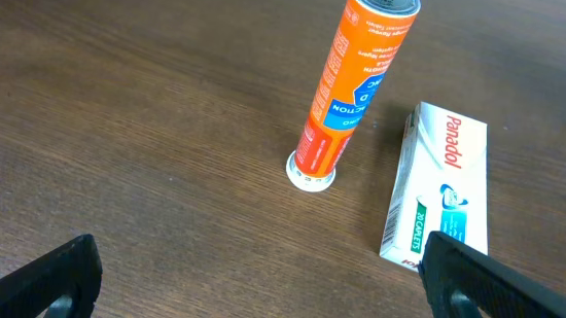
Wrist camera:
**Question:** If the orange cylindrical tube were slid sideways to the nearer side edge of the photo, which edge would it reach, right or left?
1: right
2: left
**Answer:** 1

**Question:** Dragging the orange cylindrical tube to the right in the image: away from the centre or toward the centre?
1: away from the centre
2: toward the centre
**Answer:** 1

